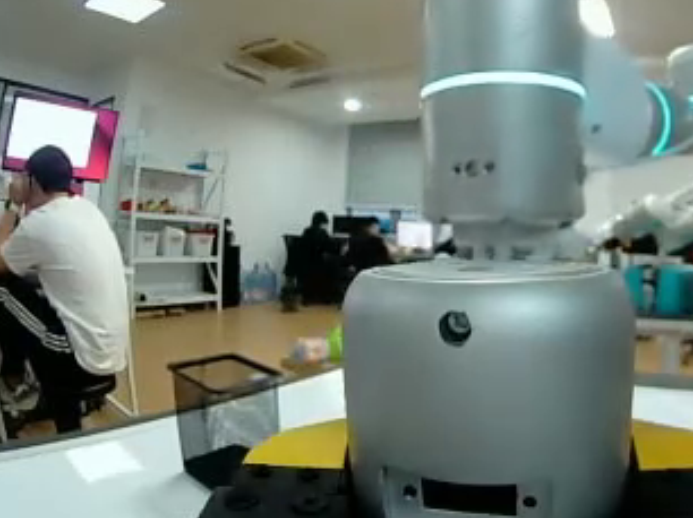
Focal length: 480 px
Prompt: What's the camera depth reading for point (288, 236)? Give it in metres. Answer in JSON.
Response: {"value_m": 5.97}

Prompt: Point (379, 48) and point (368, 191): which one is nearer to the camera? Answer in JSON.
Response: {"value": "point (379, 48)"}

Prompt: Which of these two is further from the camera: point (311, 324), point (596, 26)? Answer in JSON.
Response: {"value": "point (311, 324)"}

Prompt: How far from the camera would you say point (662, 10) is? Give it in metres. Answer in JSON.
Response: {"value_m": 2.38}

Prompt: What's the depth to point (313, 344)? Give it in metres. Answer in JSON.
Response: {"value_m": 2.89}

